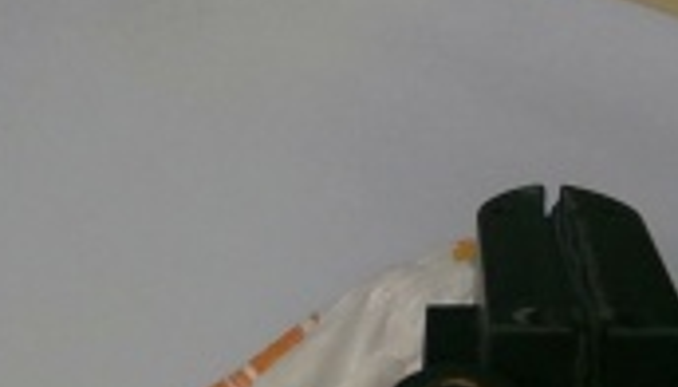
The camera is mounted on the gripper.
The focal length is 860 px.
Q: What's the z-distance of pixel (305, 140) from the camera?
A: 0.246 meters
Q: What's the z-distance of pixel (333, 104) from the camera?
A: 0.251 meters
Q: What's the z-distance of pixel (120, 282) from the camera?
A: 0.237 meters
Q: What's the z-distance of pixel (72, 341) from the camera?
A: 0.229 meters
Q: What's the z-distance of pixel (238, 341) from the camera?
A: 0.214 meters
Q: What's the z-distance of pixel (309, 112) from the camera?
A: 0.252 meters
